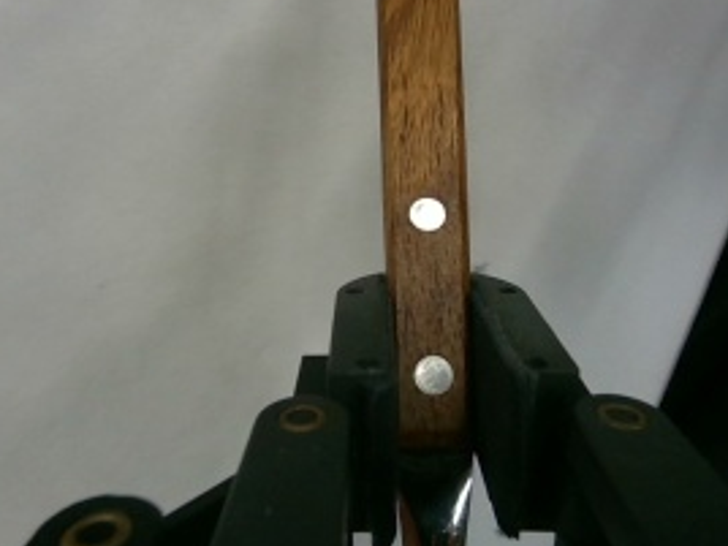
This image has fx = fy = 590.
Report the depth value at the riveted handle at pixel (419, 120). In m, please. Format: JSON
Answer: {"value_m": 0.091}
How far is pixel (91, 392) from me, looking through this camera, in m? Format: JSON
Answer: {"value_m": 0.138}
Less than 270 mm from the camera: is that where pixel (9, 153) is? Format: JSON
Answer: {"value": true}
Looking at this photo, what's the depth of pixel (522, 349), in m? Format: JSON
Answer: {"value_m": 0.077}
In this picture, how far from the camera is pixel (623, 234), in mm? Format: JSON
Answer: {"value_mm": 180}
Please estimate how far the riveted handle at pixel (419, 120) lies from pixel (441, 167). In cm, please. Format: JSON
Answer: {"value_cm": 0.8}
